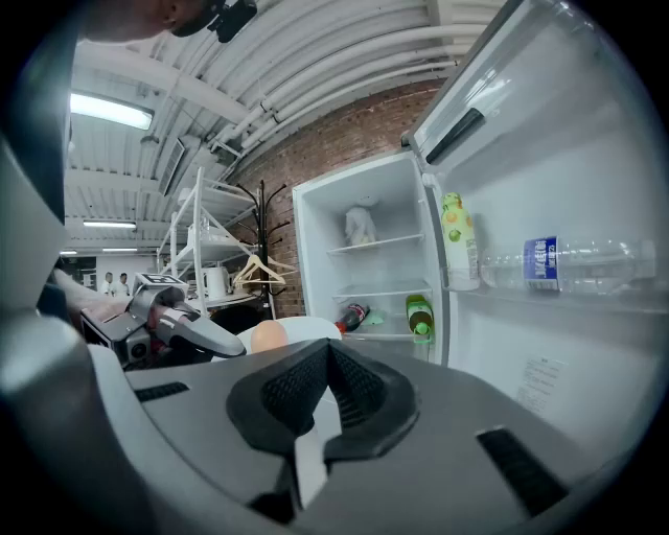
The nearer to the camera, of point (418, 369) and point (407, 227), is point (418, 369).
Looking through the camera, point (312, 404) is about 8 cm away.
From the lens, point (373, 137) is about 97 cm away.
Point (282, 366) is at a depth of 7 cm.
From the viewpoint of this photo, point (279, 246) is 141 cm away.
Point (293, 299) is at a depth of 133 cm.
